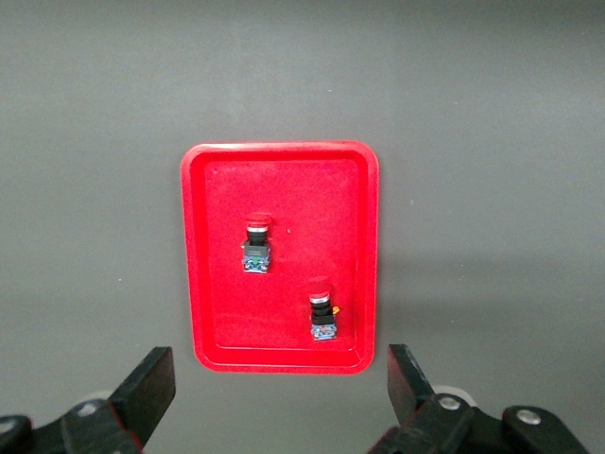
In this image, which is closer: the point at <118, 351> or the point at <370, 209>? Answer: the point at <370, 209>
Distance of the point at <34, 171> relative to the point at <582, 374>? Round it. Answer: ~86 cm
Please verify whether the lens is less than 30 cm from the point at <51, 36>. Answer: no
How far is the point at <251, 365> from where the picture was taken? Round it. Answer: ~54 cm
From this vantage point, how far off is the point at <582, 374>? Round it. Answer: ~54 cm
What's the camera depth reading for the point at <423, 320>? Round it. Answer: ~54 cm
